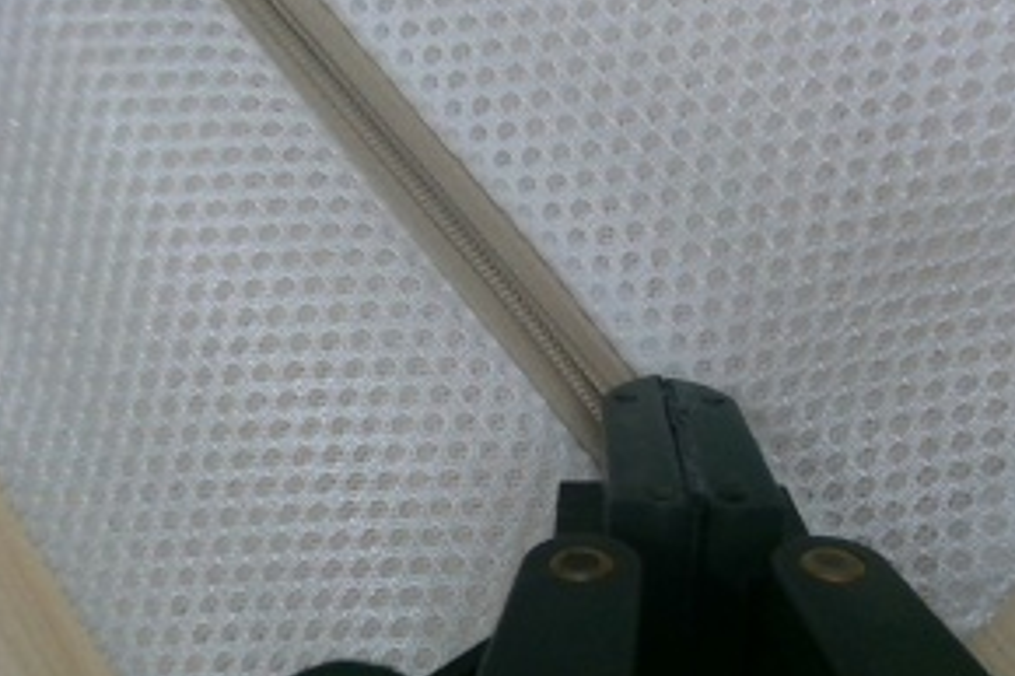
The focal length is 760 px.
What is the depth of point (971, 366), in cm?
10.7
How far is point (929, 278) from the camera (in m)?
0.110
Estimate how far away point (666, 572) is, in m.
0.076
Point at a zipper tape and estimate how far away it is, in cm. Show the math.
Position in the image: (435, 204)
Opposite edges: (404, 221), (466, 170)
Span in pixels = √((466 − 404)² + (221 − 170)²) = 80 px
Actual span ≈ 1.3 cm
Depth = focal length × actual span ÷ span in pixels = 760 × 1.3 ÷ 80 = 12.3 cm
